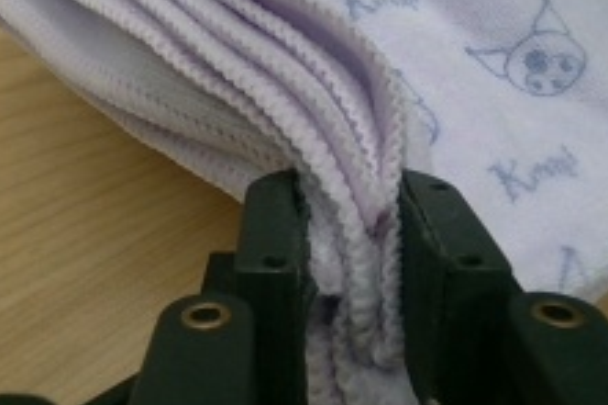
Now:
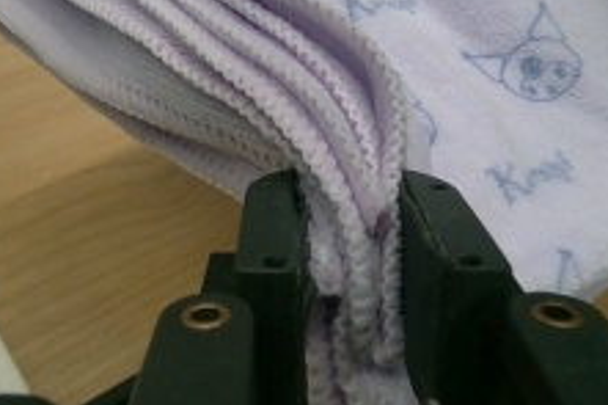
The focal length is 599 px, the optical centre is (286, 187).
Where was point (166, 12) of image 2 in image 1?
moved
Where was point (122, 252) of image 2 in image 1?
[62, 152]
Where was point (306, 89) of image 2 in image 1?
moved
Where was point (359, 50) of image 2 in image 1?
moved
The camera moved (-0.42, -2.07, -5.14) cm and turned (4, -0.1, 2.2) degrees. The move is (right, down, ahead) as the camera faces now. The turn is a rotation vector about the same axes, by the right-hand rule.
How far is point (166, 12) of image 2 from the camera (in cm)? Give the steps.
Same point in image 1: it moved, so can't triangulate
Depth by eye ≈ 11.1 cm
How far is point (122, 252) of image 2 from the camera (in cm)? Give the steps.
Same point in image 1: (62, 152)
Lens distortion: small
With the camera's turn undone = (62, 152) rotated by (-4, 0.1, -2.2) degrees = (63, 202)
Shift in x = 63 − 122 = -59 px
Pixels from centre = 63 − 286 = -223 px
Depth = (focal length × move right − pixels from centre × move ahead) / shift = (599 × (-0.42) − (-223) × (-5.14)) / (-59) = (-251.58 − 1146.22) / (-59) = -1397.8 / (-59) = 23.7 cm
